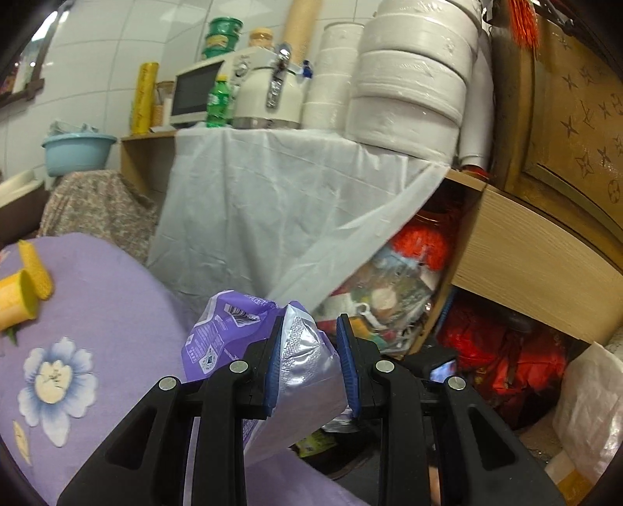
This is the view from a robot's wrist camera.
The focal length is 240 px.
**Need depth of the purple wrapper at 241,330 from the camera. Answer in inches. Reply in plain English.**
The estimated depth of the purple wrapper at 241,330 from the camera is 5.8 in.

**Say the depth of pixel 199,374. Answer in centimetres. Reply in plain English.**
The depth of pixel 199,374 is 12.7 cm.

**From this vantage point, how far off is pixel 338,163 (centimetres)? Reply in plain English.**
The depth of pixel 338,163 is 40.0 cm.

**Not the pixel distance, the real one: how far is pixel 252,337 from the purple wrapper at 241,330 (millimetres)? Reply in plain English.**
Pixel 252,337 and the purple wrapper at 241,330 are 9 mm apart.

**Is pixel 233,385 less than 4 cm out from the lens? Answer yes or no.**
no

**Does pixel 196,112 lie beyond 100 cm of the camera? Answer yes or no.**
no

